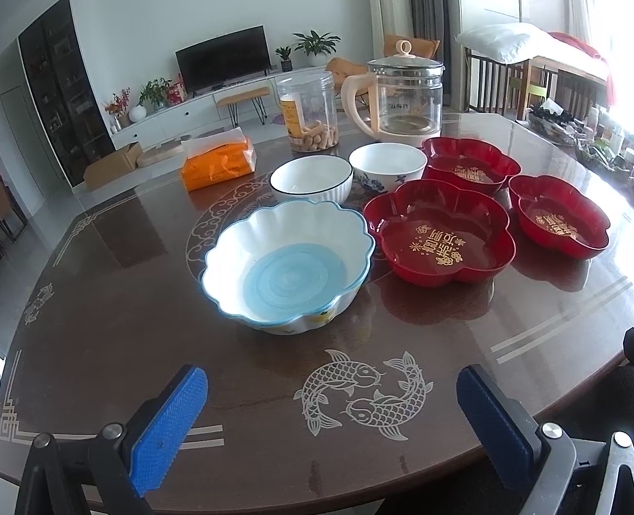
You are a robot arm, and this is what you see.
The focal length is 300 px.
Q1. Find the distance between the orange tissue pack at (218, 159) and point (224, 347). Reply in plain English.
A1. approx 39.2 centimeters

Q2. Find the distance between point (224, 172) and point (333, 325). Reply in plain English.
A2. approx 40.0 centimeters

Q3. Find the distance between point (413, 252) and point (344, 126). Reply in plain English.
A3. approx 48.0 centimeters

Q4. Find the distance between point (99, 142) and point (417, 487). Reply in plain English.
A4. approx 357.7 centimeters

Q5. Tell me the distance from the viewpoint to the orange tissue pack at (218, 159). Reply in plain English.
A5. I'd say 53.6 centimeters.

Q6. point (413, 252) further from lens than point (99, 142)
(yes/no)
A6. no

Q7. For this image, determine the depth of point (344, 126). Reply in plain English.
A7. Maybe 68.5 centimeters.

